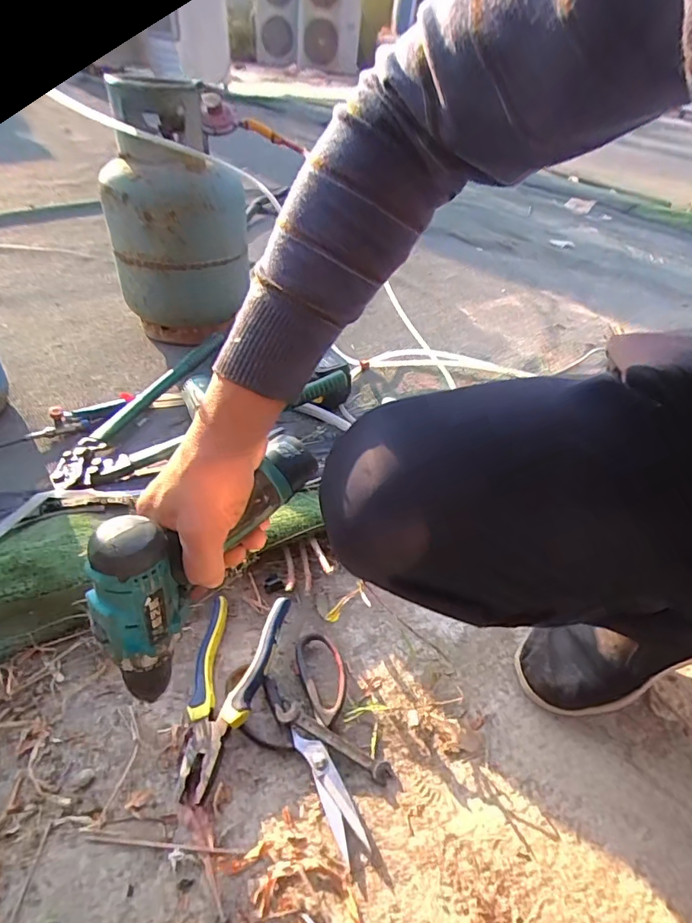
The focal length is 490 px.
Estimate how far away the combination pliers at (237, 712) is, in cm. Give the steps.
Edge pixels: (287, 597), (179, 802)
Actual span parallel to the image plane ≈ 22.3 cm
Span in the image = sqrt((287 - 179)^2 + (802 - 597)^2) = 232 px
Depth = focal length * actual span / span in the image = 490 * 22.3 / 232 = 47.1 cm
